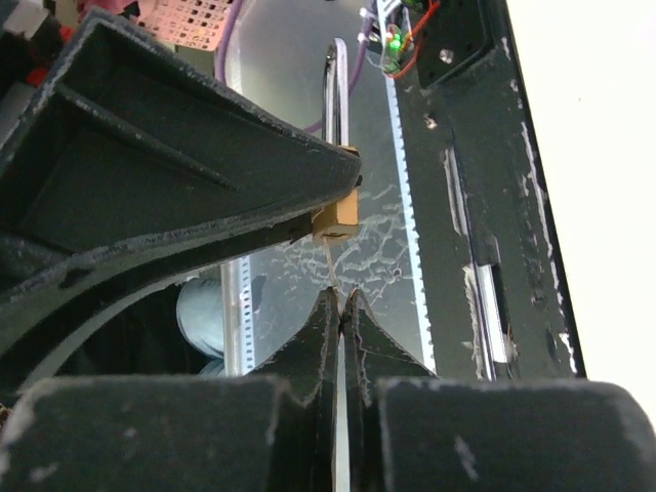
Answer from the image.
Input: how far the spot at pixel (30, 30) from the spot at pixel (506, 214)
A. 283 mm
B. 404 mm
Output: A
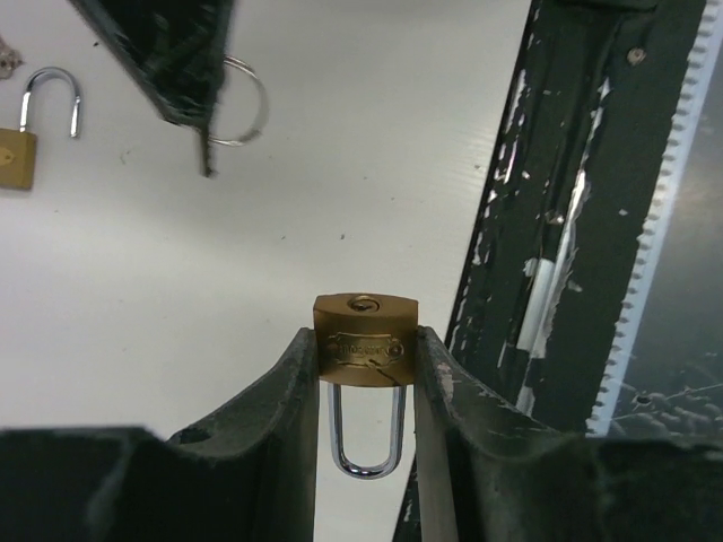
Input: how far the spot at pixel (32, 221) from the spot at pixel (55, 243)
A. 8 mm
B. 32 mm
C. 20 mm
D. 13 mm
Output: B
